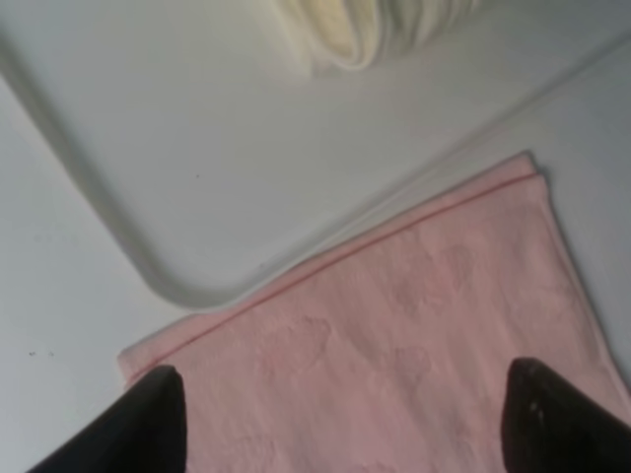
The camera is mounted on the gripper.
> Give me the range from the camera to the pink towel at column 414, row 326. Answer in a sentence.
Relative to the camera, the pink towel at column 414, row 326 sits at a depth of 321 mm.
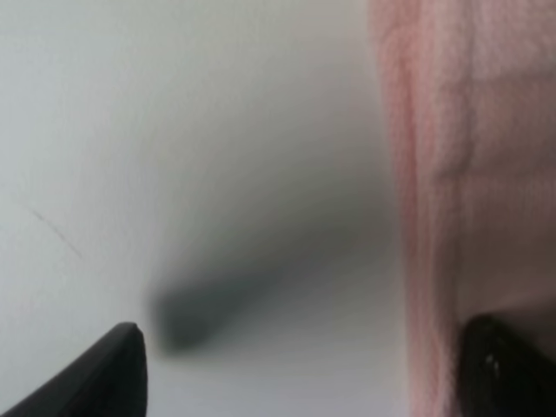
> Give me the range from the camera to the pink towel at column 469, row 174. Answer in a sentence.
Relative to the camera, the pink towel at column 469, row 174 sits at a depth of 100 mm.
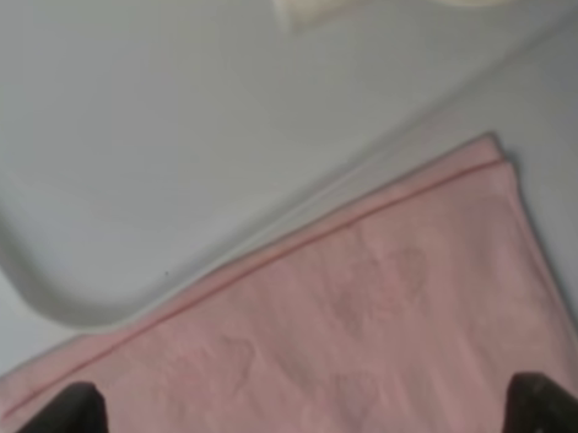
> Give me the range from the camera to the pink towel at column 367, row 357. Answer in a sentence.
Relative to the camera, the pink towel at column 367, row 357 sits at a depth of 324 mm.
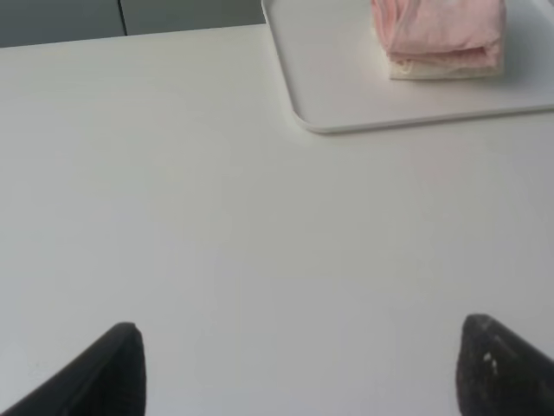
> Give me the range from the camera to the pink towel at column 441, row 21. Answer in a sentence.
Relative to the camera, the pink towel at column 441, row 21 sits at a depth of 555 mm.
